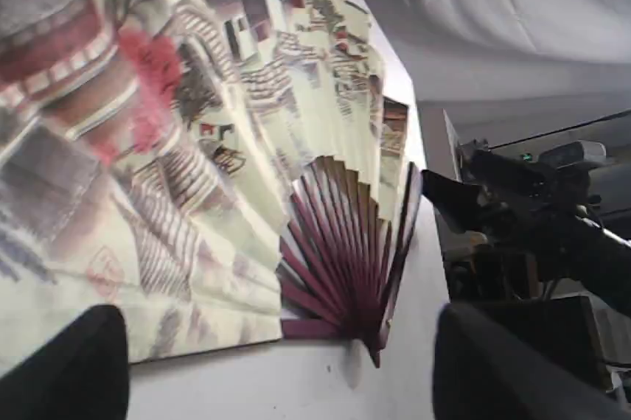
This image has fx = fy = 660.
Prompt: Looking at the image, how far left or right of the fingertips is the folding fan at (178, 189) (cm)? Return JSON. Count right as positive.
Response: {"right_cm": -3.9}

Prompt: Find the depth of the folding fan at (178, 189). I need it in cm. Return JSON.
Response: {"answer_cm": 26.8}

